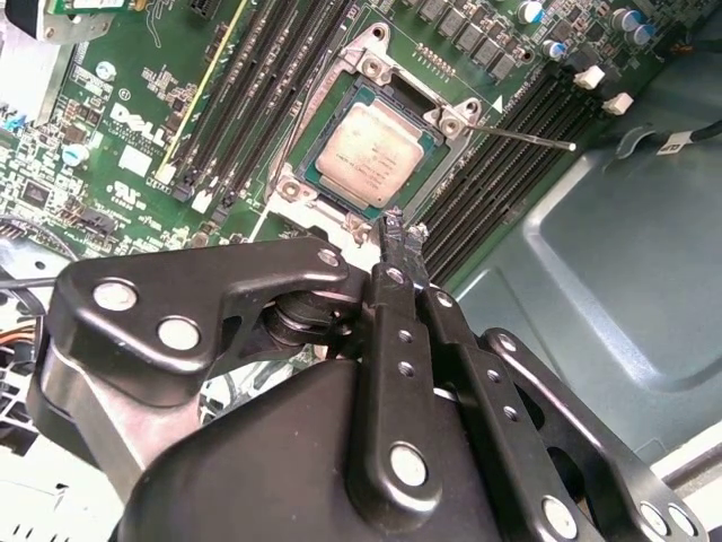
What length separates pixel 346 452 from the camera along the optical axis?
7.1 cm

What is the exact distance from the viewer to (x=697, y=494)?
0.411ft

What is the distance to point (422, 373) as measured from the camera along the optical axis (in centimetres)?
8.9

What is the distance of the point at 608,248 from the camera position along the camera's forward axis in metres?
0.193

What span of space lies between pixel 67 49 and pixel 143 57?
0.100 feet

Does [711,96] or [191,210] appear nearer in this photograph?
[711,96]

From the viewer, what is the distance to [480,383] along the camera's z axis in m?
0.093

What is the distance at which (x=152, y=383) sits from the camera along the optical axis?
6.7 cm

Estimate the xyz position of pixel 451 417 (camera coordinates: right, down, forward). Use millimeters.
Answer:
(19, 30, 91)

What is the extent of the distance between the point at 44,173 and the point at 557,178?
0.265 metres

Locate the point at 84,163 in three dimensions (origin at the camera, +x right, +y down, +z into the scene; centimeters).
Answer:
(-13.7, -5.2, 22.1)

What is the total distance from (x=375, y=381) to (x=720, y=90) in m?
0.195

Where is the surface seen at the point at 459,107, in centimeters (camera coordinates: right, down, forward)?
(4.8, -7.6, 21.3)

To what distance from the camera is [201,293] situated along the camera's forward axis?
0.083 meters

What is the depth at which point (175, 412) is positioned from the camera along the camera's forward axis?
0.230 feet

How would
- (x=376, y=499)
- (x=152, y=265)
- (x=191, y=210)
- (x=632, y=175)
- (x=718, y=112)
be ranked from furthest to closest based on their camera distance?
1. (x=191, y=210)
2. (x=632, y=175)
3. (x=718, y=112)
4. (x=152, y=265)
5. (x=376, y=499)

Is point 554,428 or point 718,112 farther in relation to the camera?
point 718,112

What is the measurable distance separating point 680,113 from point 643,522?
0.587 ft

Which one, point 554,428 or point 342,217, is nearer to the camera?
point 554,428

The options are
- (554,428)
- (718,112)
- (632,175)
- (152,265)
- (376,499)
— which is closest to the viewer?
(376,499)

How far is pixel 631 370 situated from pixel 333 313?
0.110 metres

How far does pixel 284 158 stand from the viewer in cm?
21.8

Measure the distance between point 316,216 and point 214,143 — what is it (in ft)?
0.197
